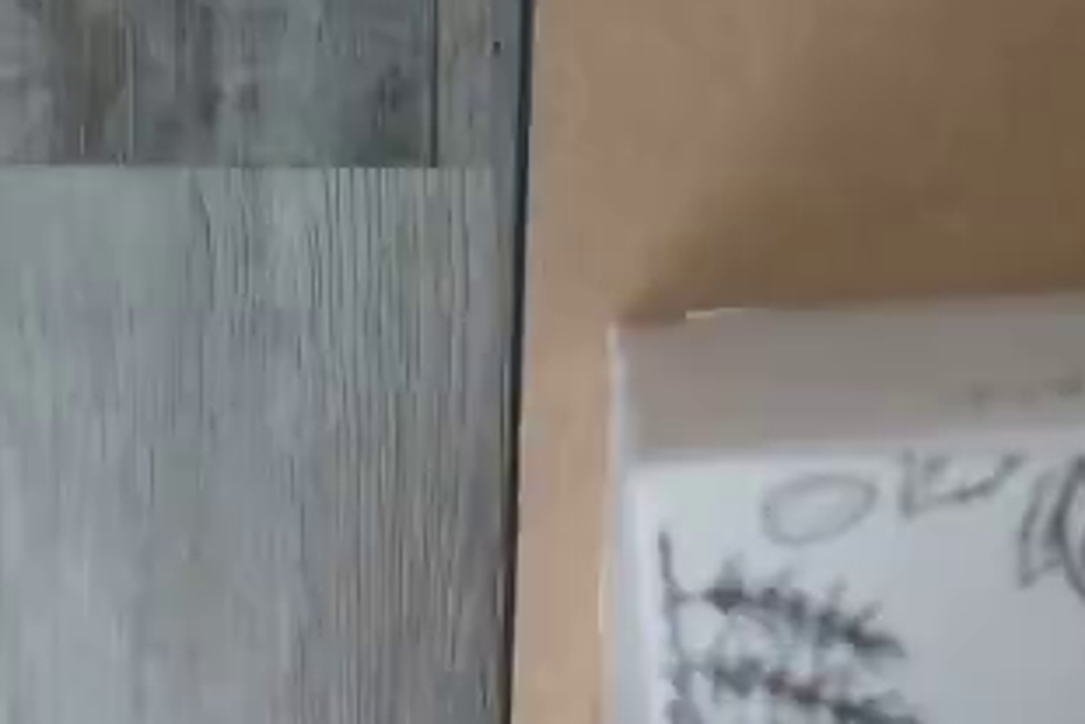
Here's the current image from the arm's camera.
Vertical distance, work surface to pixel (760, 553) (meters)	0.181
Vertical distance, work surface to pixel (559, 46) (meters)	0.000
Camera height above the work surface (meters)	0.284
